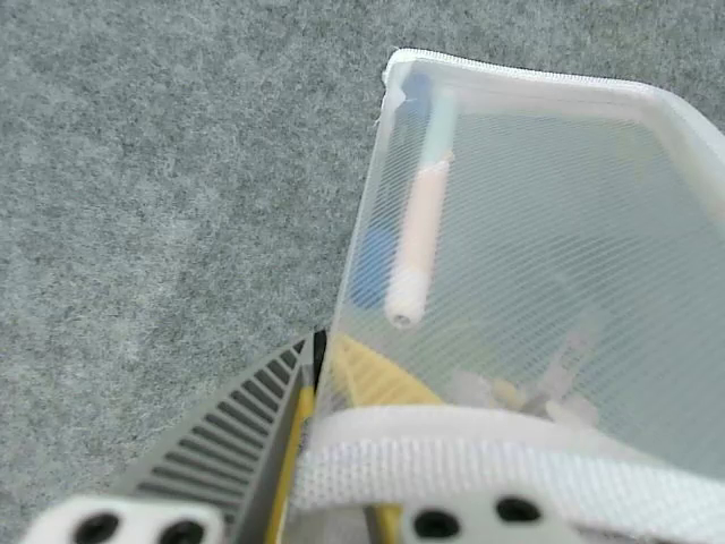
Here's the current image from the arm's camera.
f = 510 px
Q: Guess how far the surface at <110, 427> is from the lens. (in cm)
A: 24.5 cm
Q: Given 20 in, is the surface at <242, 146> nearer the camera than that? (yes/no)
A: yes
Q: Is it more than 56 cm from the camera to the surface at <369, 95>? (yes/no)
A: no
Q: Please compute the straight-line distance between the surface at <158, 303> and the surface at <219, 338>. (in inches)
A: 1.3 in
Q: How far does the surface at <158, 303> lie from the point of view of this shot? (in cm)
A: 24.0 cm
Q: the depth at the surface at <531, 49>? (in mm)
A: 237 mm
